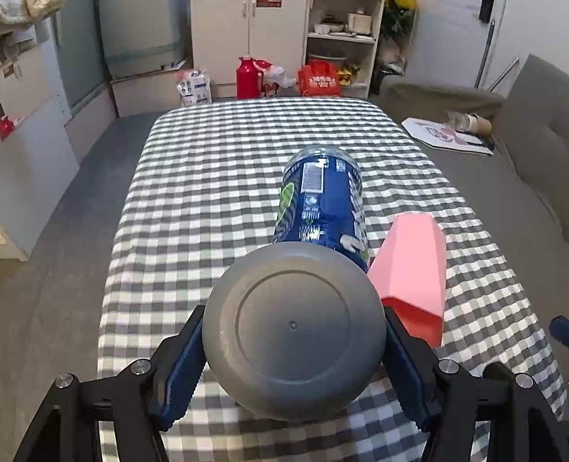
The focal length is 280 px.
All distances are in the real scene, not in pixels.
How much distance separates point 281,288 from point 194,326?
0.035 m

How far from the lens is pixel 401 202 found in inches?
11.30

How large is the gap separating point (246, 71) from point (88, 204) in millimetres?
1000

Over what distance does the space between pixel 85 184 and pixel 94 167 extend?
148 mm

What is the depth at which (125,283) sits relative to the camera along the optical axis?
210mm

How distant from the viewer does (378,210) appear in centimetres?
28.1

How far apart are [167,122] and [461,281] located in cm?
45.2

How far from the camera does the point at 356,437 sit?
0.141 metres

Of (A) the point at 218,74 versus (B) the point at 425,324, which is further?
(A) the point at 218,74

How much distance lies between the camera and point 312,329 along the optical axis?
86mm

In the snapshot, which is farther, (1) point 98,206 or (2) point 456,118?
(1) point 98,206

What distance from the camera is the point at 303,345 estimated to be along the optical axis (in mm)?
84

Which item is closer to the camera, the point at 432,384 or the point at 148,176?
the point at 432,384

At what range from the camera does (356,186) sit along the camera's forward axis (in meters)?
0.214

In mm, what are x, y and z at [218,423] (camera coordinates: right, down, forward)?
(-43, 121, 146)

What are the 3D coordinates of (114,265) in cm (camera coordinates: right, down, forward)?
(-15.4, 3.0, 22.3)

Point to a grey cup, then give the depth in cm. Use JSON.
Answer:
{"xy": [294, 328], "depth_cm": 8.7}

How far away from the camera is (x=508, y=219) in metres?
0.596
